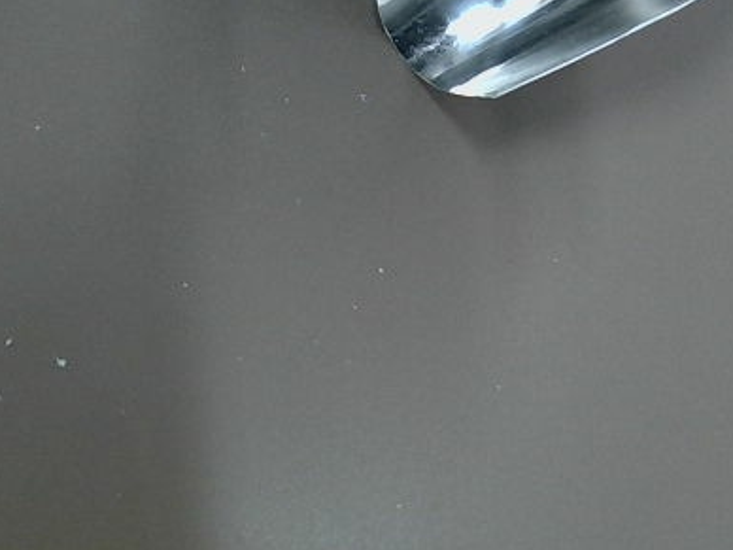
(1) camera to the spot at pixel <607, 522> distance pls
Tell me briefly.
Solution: 331 mm, roughly.
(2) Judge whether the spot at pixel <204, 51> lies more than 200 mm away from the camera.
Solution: Yes.
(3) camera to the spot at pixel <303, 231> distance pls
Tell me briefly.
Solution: Somewhere near 318 mm.
